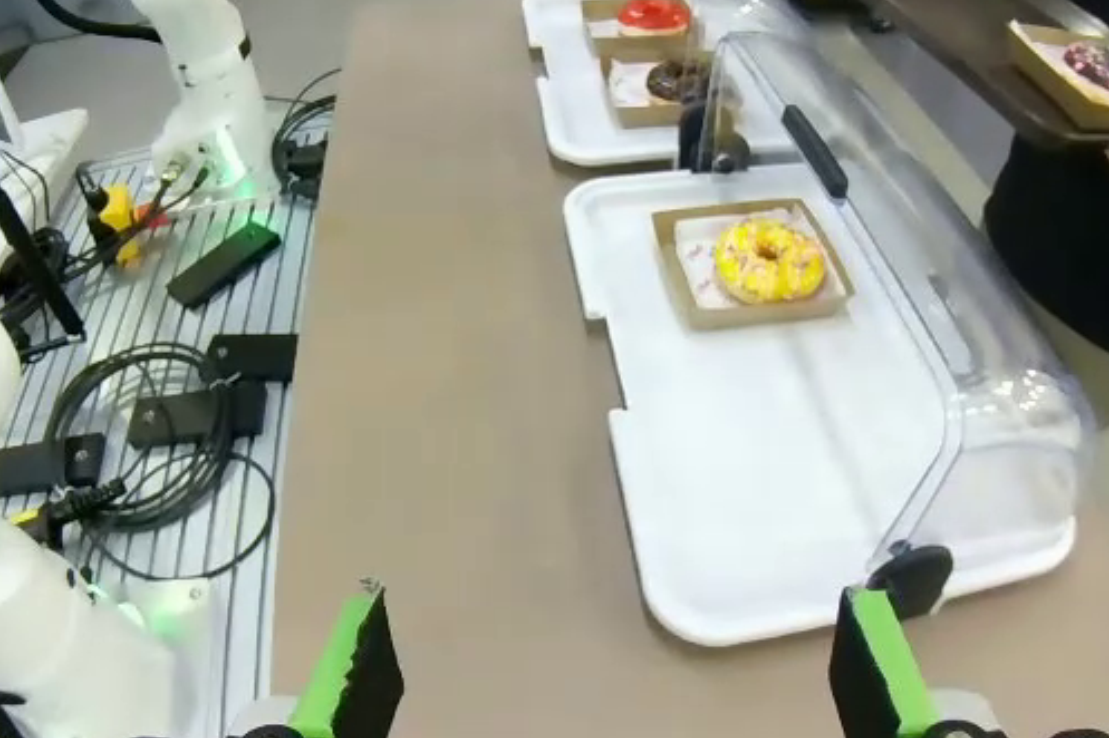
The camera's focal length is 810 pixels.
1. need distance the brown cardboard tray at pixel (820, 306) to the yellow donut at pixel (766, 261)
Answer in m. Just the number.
0.058
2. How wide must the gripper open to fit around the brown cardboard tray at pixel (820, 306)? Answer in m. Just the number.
0.150
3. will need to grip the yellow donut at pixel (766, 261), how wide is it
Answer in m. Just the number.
0.093
